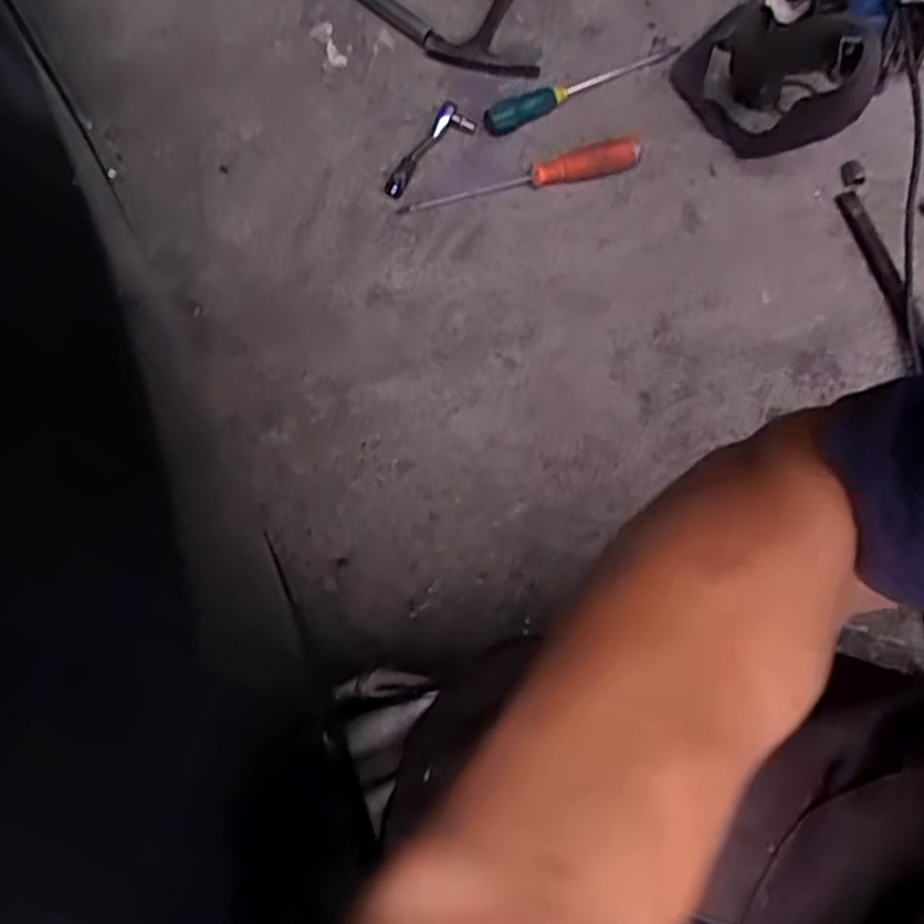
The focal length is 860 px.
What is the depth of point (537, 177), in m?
0.869
